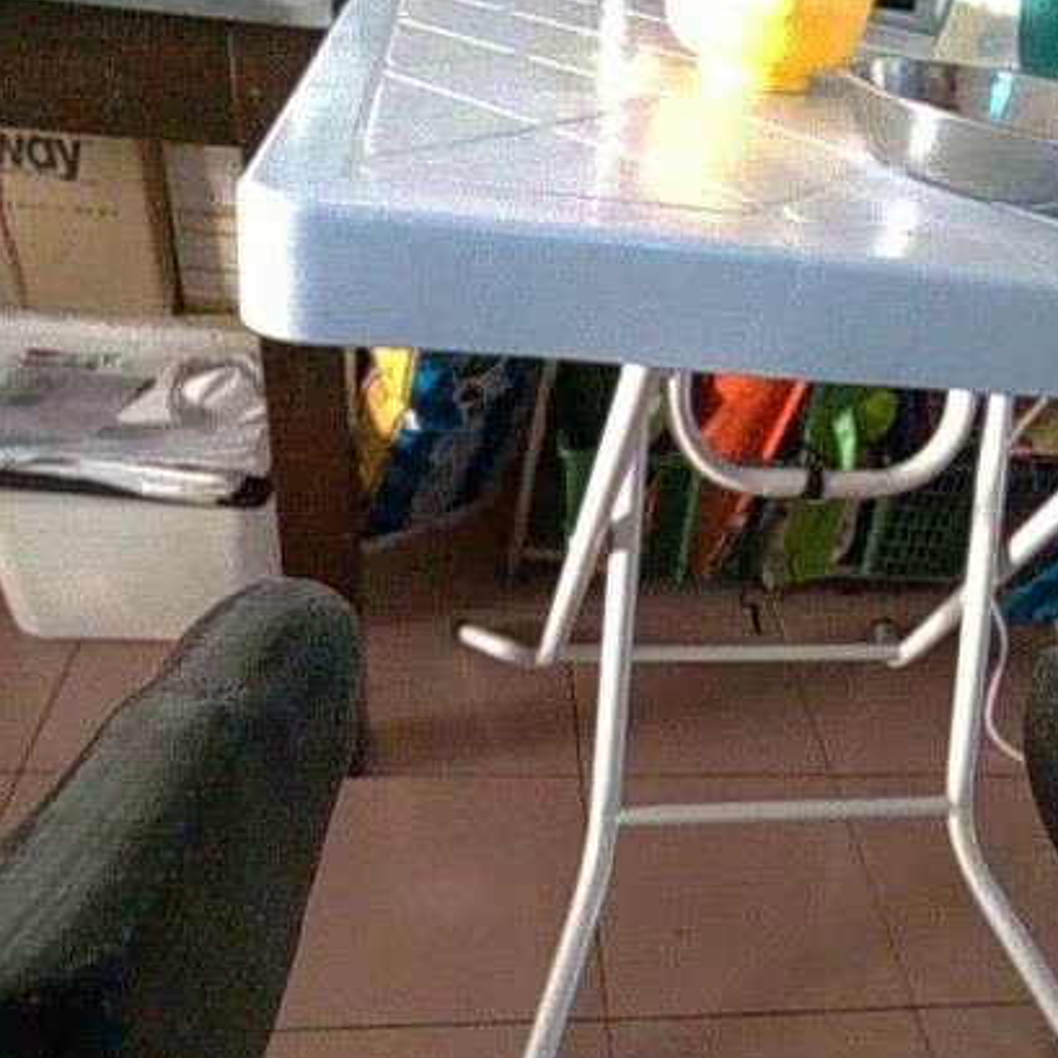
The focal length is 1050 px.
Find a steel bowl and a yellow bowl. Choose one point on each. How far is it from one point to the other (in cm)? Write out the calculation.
Steel bowl: pixel (1041, 143), depth ≈ 37.6 cm
Yellow bowl: pixel (759, 32), depth ≈ 49.1 cm
Gap in the image plane ≈ 13.4 cm
Depth gap = 49.1 - 37.6 = 11.5 cm
Total distance = √(gap in the image plane² + depth gap²) = √(13.4² + 11.5²) = 17.7 cm
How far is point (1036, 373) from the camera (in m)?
0.350
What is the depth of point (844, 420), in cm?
117.2
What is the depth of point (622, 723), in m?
0.877
